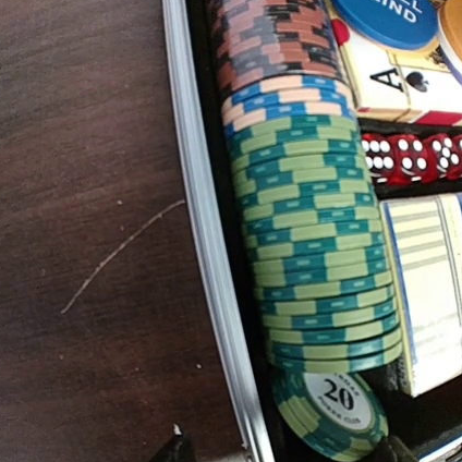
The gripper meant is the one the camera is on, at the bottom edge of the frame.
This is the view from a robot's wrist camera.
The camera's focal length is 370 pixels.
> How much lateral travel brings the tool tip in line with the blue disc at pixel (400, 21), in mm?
right 43 millimetres
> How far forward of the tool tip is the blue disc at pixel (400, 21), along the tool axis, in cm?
7.5 centimetres
